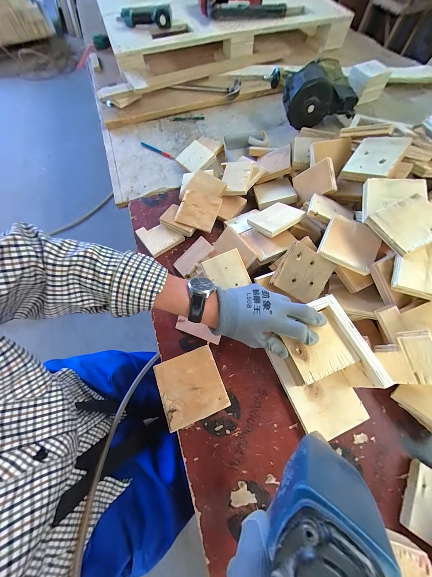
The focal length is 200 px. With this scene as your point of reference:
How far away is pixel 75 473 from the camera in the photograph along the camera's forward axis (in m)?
0.320

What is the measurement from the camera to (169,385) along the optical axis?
29.5 centimetres

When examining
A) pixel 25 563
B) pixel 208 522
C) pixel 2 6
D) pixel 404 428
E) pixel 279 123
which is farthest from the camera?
pixel 2 6

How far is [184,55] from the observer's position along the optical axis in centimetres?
75.0

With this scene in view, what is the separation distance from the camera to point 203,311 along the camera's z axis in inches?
11.62

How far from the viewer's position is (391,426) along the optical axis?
1.088 feet

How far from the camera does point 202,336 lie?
38.9 cm

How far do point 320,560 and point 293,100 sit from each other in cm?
87.1

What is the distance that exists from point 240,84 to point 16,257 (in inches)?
35.90

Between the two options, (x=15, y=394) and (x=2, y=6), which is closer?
(x=15, y=394)

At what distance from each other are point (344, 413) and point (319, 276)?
22.7 cm

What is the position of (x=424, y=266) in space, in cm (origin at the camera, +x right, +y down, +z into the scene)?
(31.9, -3.3, 31.3)

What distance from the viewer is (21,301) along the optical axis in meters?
0.276

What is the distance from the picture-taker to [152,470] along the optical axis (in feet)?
1.266

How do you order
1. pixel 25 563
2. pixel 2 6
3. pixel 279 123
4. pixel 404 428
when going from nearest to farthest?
pixel 25 563 < pixel 404 428 < pixel 279 123 < pixel 2 6

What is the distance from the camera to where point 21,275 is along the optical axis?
235 mm

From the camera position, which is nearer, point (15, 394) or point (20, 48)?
point (15, 394)

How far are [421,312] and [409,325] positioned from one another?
2.6 cm

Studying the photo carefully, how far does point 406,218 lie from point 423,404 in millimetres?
289

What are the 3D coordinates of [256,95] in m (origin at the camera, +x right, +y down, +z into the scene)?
(0.145, -0.694, 0.739)

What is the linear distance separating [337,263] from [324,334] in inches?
5.46

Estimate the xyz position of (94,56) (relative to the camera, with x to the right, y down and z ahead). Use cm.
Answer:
(-44.7, -85.4, 75.4)

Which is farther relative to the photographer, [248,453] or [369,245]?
[369,245]
